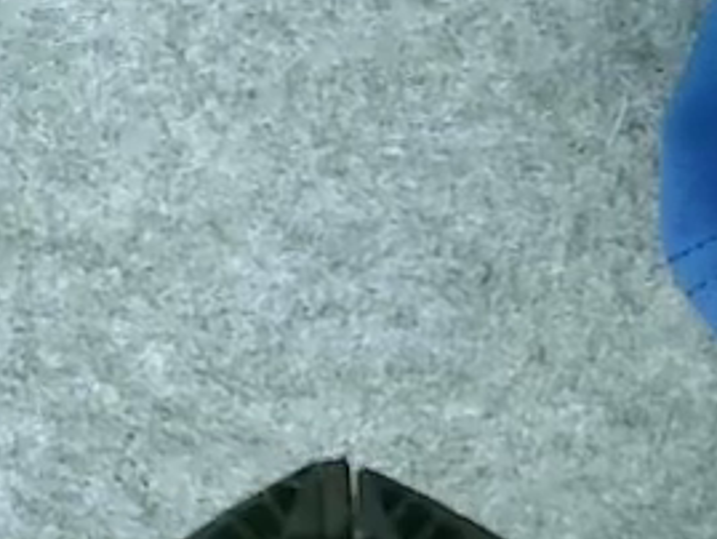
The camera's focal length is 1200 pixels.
camera to the point at (662, 457) distance pls
I need it in mm. -> 204 millimetres
camera to the point at (222, 302) distance pls
I need it in mm. -> 215 millimetres
camera to the point at (713, 438) distance pls
I need it in mm. -> 201 millimetres
camera to the point at (553, 329) distance pls
I need it in mm. -> 203 millimetres
camera to the point at (697, 166) distance pls
I need it in mm. -> 180 millimetres
camera to the point at (227, 46) distance pls
I need it in mm. -> 204 millimetres
